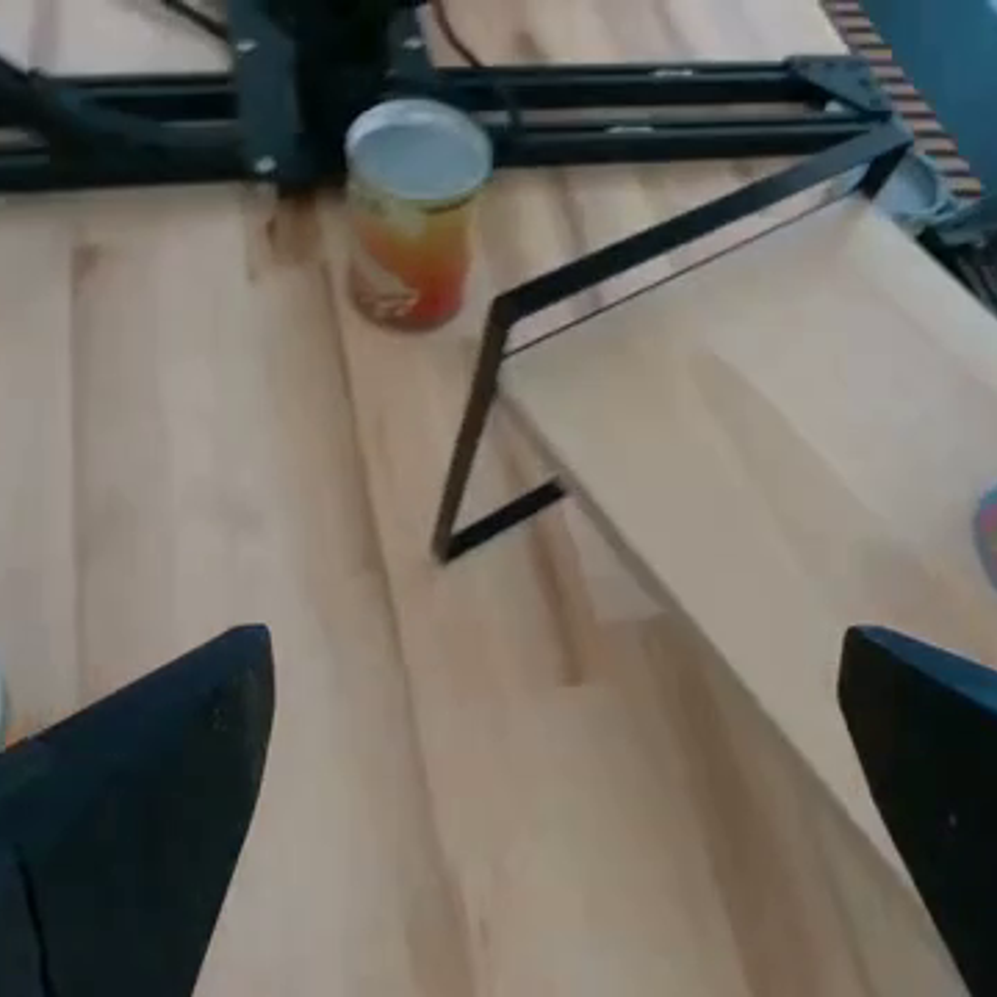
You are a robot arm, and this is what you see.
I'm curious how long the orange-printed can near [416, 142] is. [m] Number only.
0.112

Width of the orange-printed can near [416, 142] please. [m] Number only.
0.059

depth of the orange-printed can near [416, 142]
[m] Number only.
0.430

